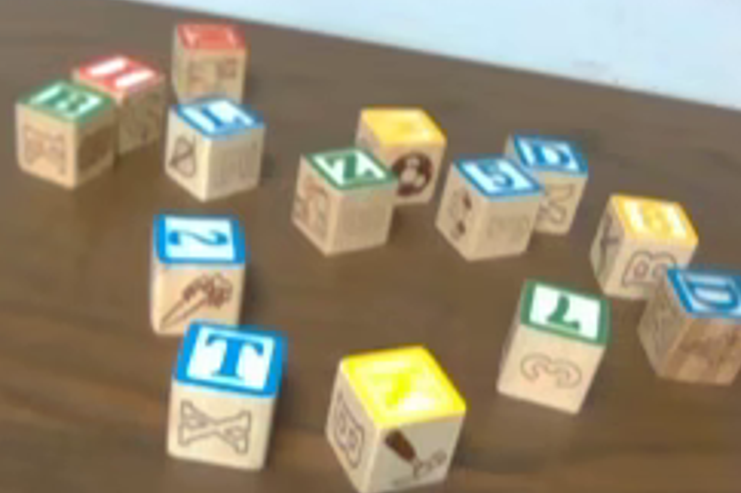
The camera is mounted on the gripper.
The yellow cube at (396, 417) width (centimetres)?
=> Roughly 4.1cm
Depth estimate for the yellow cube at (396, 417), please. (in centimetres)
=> Roughly 28.1cm
